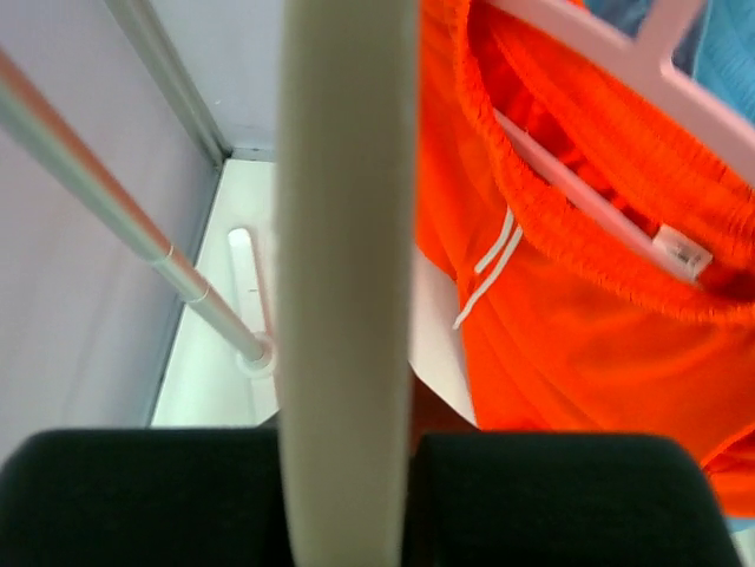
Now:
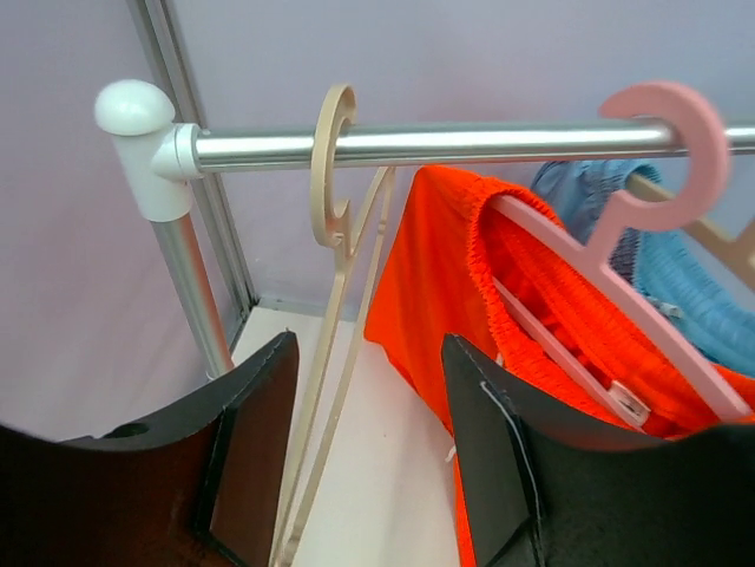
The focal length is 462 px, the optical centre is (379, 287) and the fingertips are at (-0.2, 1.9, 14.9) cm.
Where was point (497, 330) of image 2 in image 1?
[505, 179]
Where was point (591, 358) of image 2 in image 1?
[630, 200]
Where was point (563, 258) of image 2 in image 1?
[595, 63]
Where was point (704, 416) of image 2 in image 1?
out of view
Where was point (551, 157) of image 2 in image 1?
out of view
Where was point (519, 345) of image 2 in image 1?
[535, 195]
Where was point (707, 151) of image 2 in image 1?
out of view
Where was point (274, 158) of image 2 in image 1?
out of view
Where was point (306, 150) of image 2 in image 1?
out of view
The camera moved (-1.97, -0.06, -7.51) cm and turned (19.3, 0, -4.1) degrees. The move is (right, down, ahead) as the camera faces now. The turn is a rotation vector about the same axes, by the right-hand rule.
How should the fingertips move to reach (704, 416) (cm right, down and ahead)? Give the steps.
In image 1: out of view, so can't triangulate
Depth by eye ≈ 27.8 cm
Right of the camera ≈ 19.9 cm
Down from the camera ≈ 7.9 cm
From the fingertips = (right, down, depth) - fingertips = (19.9, 7.9, 27.8) - (-0.2, 1.9, 14.9) = (20.1, 6.0, 12.9) cm
If I closed now, would that point be between the fingertips? no
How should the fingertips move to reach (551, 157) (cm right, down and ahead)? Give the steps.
In image 1: out of view, so can't triangulate
Depth by eye ≈ 22.3 cm
Right of the camera = (x - centre x) · depth / focal length = (551 - 379) · 22.3 / 462 = 8.3 cm
Down from the camera = (y - centre y) · depth / focal length = (157 - 287) · 22.3 / 462 = -6.3 cm
From the fingertips = (right, down, depth) - fingertips = (8.3, -6.3, 22.3) - (-0.2, 1.9, 14.9) = (8.5, -8.2, 7.4) cm
If I closed now, would that point be between the fingertips? no
